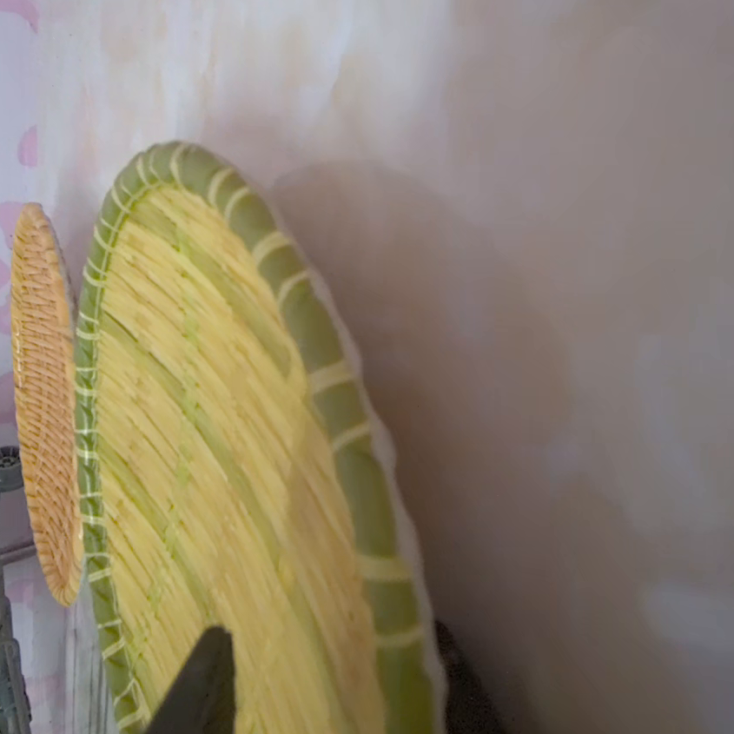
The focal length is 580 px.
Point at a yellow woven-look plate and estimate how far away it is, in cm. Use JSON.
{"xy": [52, 479], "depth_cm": 29.9}
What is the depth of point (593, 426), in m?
0.069
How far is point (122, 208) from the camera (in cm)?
14.1
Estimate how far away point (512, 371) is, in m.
0.078
